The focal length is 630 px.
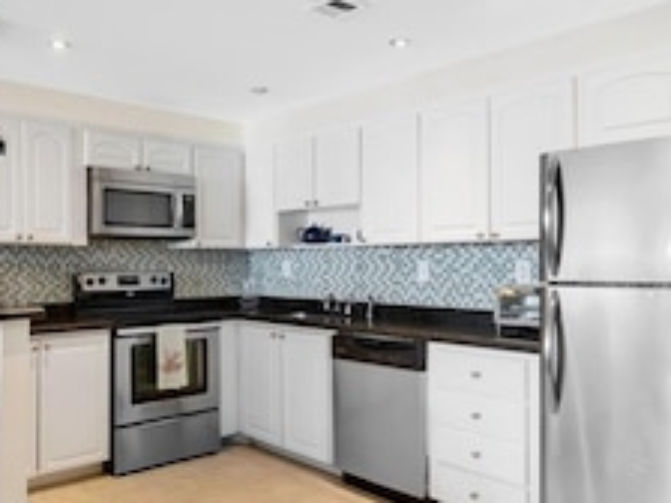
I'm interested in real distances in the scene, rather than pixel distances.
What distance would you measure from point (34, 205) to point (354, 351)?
6.79 ft

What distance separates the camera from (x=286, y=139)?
449cm

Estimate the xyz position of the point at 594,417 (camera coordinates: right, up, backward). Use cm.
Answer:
(87, -60, -239)

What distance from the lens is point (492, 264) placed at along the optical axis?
3.73m

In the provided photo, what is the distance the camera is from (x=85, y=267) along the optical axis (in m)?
4.09

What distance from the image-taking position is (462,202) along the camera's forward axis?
3503mm

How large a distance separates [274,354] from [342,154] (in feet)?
4.45

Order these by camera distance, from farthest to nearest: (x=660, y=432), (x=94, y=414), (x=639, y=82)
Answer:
(x=94, y=414) → (x=639, y=82) → (x=660, y=432)

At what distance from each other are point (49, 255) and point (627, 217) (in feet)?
10.8

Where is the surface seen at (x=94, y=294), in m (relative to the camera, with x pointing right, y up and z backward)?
(-1.68, -0.30, -4.04)

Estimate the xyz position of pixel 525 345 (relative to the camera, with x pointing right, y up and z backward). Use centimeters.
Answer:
(77, -42, -290)

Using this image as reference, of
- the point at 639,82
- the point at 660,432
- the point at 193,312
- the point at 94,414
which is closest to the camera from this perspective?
the point at 660,432

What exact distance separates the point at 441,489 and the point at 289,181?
7.47 ft

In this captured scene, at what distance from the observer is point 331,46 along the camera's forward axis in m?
3.29

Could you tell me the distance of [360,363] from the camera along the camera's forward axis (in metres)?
3.50

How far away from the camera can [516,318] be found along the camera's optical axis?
3.33 meters

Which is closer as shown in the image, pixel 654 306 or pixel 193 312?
pixel 654 306

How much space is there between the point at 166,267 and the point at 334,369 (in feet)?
5.34

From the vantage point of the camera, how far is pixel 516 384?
2.92 meters

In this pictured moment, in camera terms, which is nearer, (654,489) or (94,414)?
(654,489)

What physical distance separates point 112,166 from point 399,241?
6.20ft

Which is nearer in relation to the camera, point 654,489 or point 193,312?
point 654,489

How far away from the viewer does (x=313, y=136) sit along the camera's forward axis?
431 centimetres
